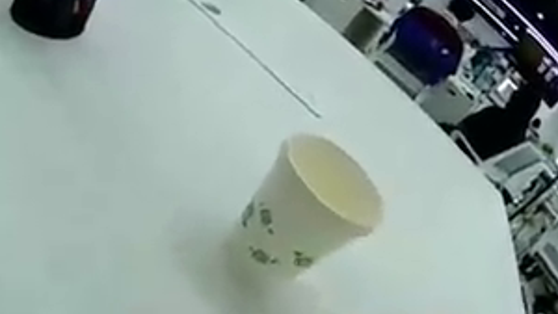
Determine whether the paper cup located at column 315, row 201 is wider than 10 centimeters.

No.

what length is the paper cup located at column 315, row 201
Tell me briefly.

Measured end to end, the paper cup located at column 315, row 201 is approximately 9.0 centimeters.

